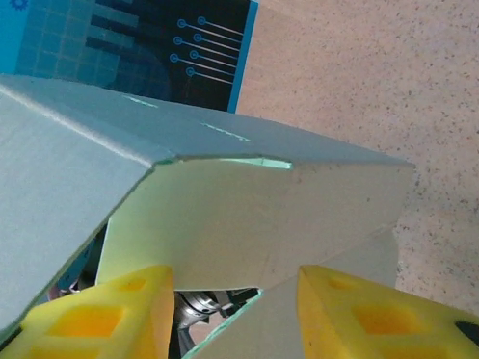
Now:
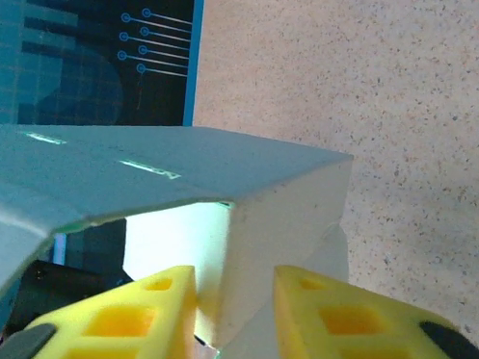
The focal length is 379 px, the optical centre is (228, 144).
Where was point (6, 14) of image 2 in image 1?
[76, 12]
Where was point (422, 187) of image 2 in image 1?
[440, 197]
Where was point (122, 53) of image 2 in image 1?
[175, 56]
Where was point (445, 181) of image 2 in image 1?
[463, 193]
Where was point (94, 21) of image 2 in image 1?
[153, 24]
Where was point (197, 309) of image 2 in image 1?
moved
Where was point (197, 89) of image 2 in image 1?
[240, 96]
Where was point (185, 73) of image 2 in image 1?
[231, 80]
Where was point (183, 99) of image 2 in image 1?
[226, 105]
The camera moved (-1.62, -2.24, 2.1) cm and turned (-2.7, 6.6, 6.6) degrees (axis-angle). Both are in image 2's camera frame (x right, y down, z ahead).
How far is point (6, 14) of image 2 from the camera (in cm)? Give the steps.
In image 1: (76, 12)
Lens distortion: small
With the camera's turn undone = (76, 12) rotated by (2.7, -6.6, -6.6) degrees = (3, 6)
Shift in y = 6 − 14 = -8 px, too small to triangulate
Depth ≈ 63.9 cm
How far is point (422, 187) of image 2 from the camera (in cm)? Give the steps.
In image 1: (440, 197)
Lens distortion: small
With the camera's turn undone = (440, 197) rotated by (2.7, -6.6, -6.6) degrees = (389, 156)
Shift in x = 389 − 422 = -33 px
Pixels from centre = 389 − 228 = 161 px
Depth = (focal length × move right − pixels from centre × move ahead) ÷ shift = (379 × (-1.62) − 161 × 2.1) ÷ (-33) = (-613.98 − 338.1) ÷ (-33) = -952.08 ÷ (-33) = 28.9 cm
